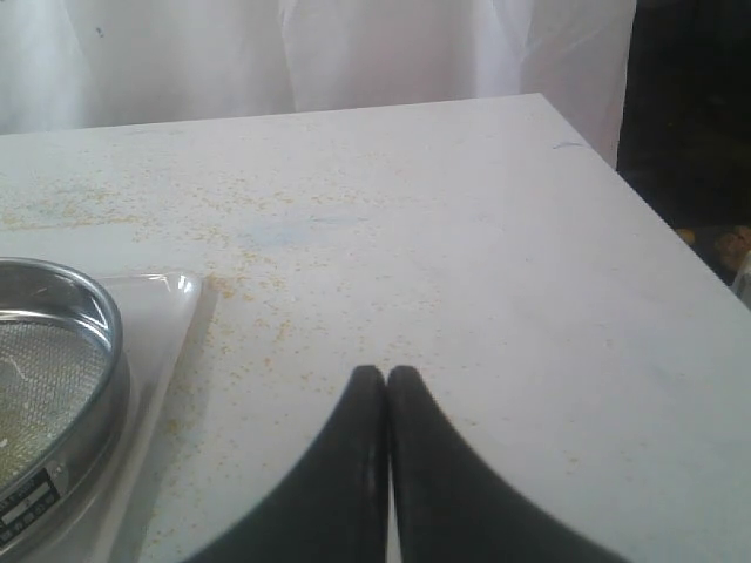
Is the target, the tray located at column 164, row 310, left or right of where the fingers are? left
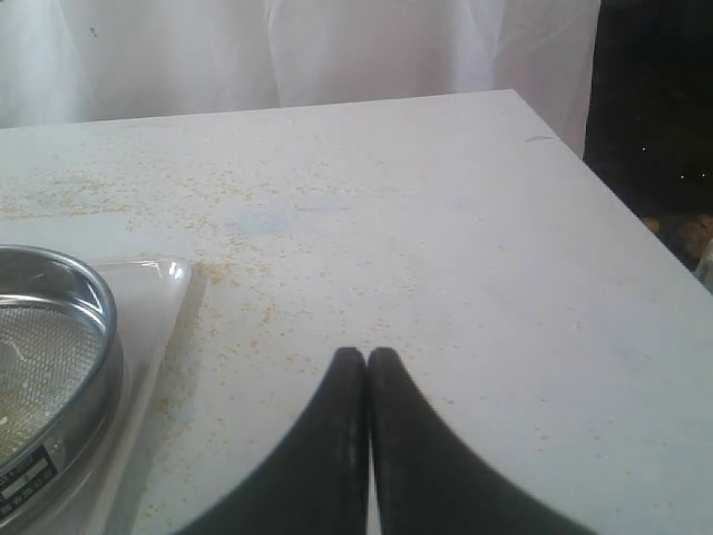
Is the target, the small label plate located at column 28, row 474, left or right of where the fingers are? left
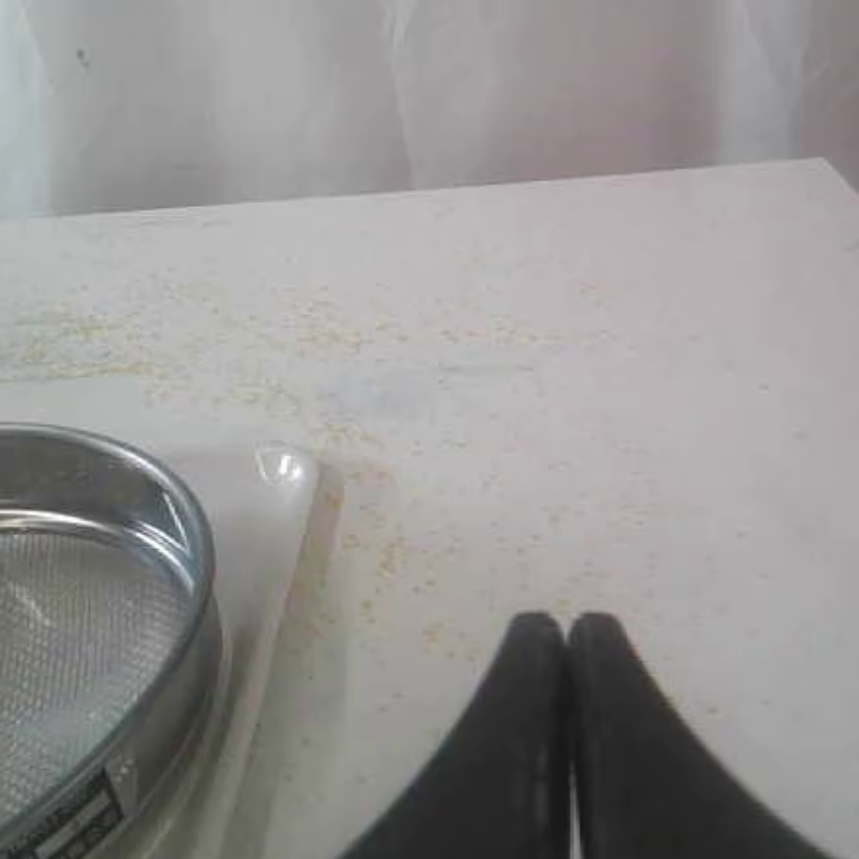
Is the target, the sieve located at column 38, row 649, left or right of where the fingers are? left
